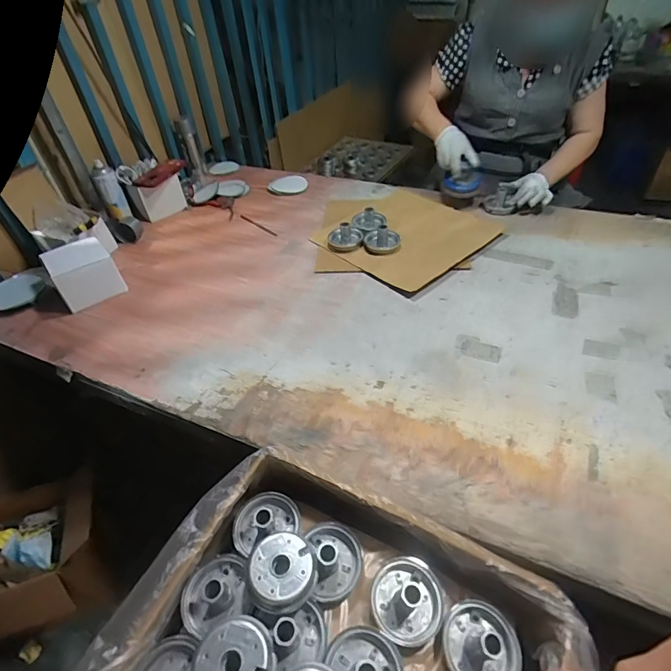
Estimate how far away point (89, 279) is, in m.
0.897
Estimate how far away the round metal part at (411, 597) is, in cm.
51.5
